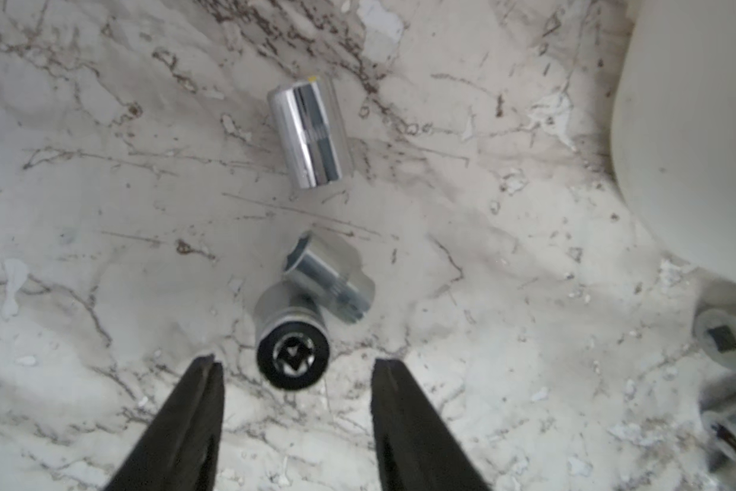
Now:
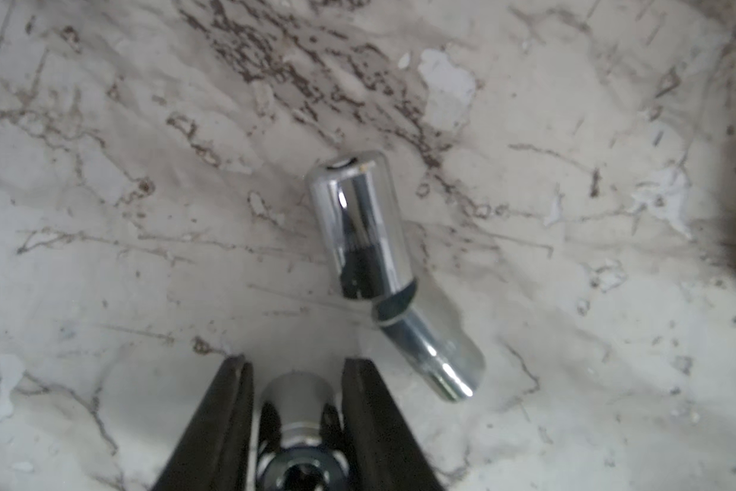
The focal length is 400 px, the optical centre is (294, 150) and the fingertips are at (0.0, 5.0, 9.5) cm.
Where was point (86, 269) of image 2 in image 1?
[83, 182]
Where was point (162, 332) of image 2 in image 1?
[150, 236]
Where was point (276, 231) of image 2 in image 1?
[244, 147]
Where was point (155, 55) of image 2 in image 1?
out of view
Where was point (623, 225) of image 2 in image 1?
[522, 140]
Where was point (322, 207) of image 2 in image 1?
[280, 115]
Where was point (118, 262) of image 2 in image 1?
[111, 175]
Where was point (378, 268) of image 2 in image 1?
[327, 158]
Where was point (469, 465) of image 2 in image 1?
[409, 345]
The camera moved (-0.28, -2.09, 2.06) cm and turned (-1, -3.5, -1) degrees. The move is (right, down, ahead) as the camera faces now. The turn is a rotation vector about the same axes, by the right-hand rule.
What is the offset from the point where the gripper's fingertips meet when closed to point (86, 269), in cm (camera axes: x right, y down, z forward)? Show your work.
Same point in image 1: (83, 182)
Lens distortion: small
Without the rotation = (83, 182) rotated by (1, 3.5, 1) degrees = (113, 171)
Disparity in y = 171 - 269 = -98 px
Pixels from centre = 171 - 150 = 21 px
Depth = (focal length × move down - pixels from centre × move ahead) / disparity = (400 × (-2.09) - 21 × 2.06) / (-98) = (-836 - 43.26) / (-98) = -879.26 / (-98) = 9.0 cm
Right of the camera ≈ -4.7 cm
Down from the camera ≈ 2.5 cm
From the fingertips = (right, down, depth) - fingertips = (-4.7, 2.5, 9.0) - (0.0, 5.0, 9.5) = (-4.7, -2.5, -0.5) cm
Between the fingers? no
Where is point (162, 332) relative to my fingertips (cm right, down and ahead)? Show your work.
Same point in image 1: (150, 236)
Lens distortion: small
Without the rotation = (150, 236) rotated by (1, 3.5, 1) degrees = (176, 225)
Disparity in y = 225 - 332 = -107 px
Pixels from centre = 225 - 150 = 75 px
Depth = (focal length × move down - pixels from centre × move ahead) / disparity = (400 × (-2.09) - 75 × 2.06) / (-107) = (-836 - 154.5) / (-107) = -990.5 / (-107) = 9.3 cm
Right of the camera ≈ -3.1 cm
Down from the camera ≈ 3.9 cm
From the fingertips = (right, down, depth) - fingertips = (-3.1, 3.9, 9.3) - (0.0, 5.0, 9.5) = (-3.1, -1.1, -0.2) cm
Between the fingers? maybe
